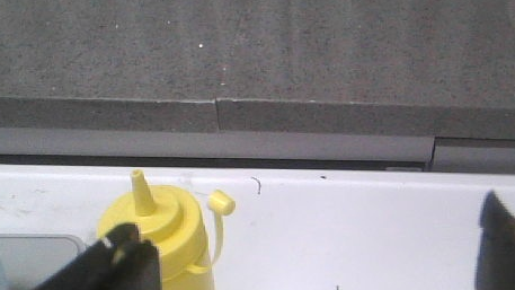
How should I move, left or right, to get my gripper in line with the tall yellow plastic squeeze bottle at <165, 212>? Left
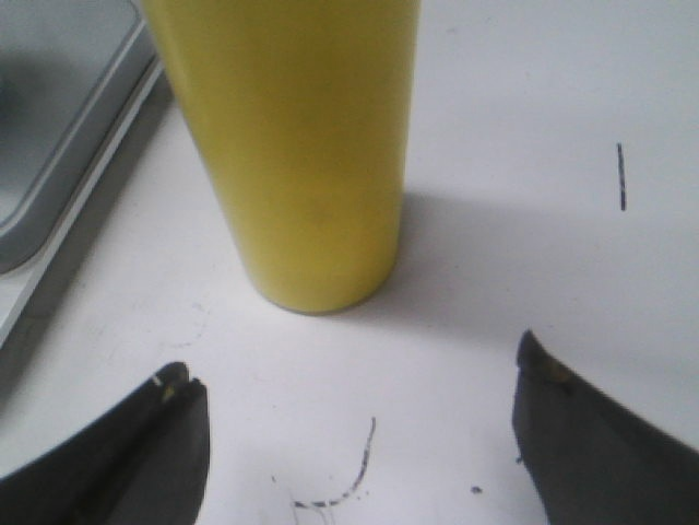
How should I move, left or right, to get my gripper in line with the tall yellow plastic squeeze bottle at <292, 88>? Left
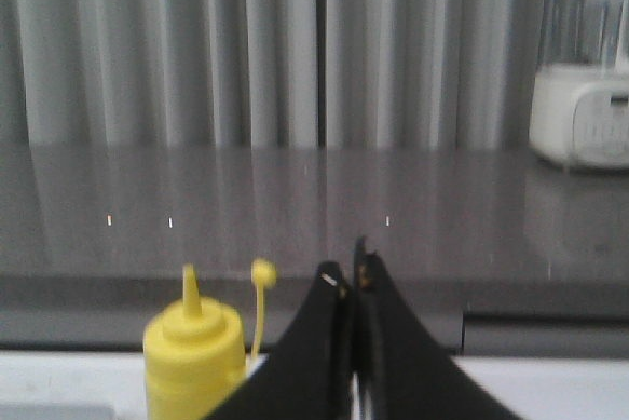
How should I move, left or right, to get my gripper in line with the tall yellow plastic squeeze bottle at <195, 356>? Left
